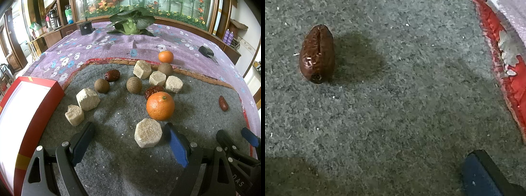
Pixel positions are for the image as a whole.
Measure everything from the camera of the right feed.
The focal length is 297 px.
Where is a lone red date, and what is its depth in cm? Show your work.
Position in the image: (318, 52)
Edge pixels: (298, 53), (335, 53)
Size in pixels = 335 - 298 = 37 px
Real size ≈ 1.7 cm
Depth = focal length * real size / size in pixels = 297 * 1.7 / 37 = 13.6 cm
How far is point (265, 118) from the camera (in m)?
0.128
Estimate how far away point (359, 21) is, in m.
0.160
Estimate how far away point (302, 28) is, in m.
0.159
